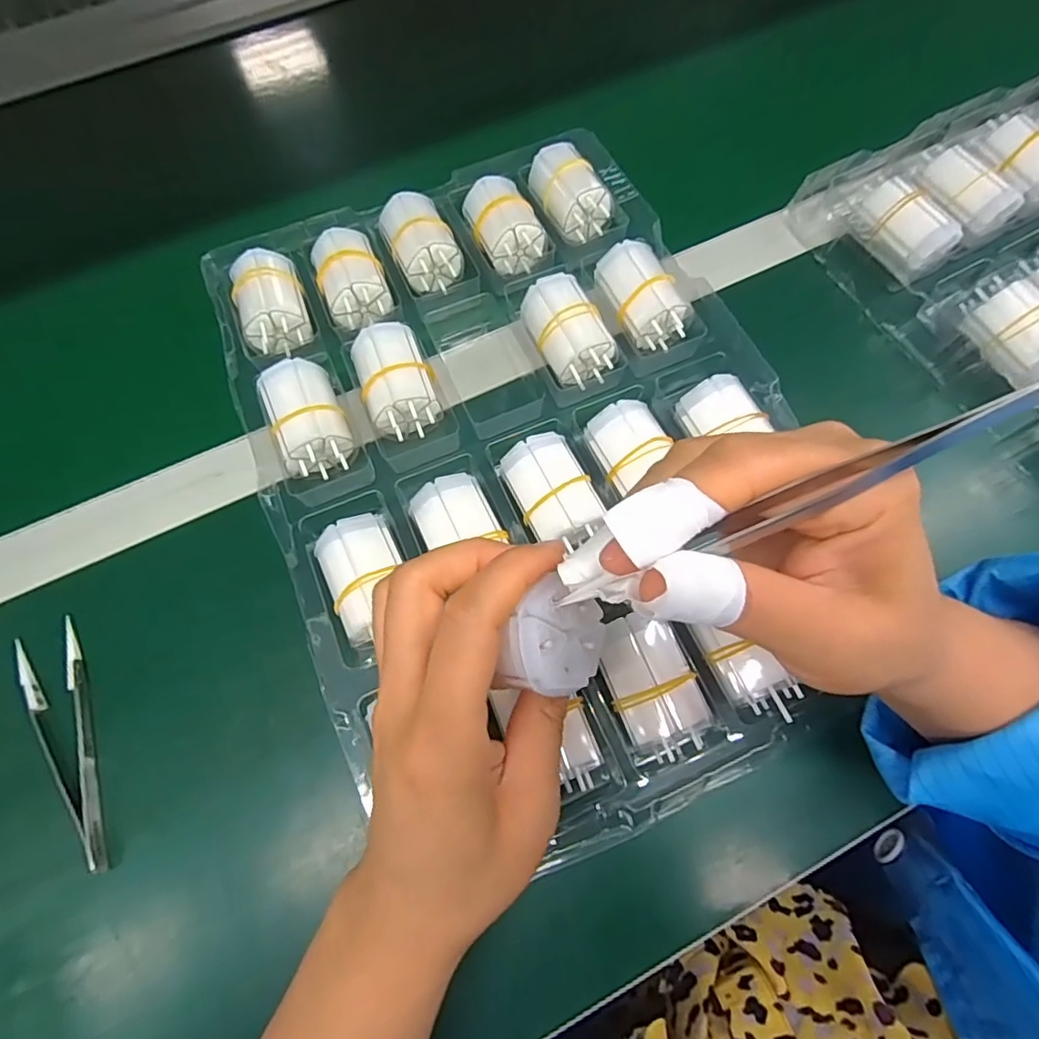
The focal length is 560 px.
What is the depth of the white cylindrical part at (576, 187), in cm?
37.9
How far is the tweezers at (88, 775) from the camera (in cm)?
27.5
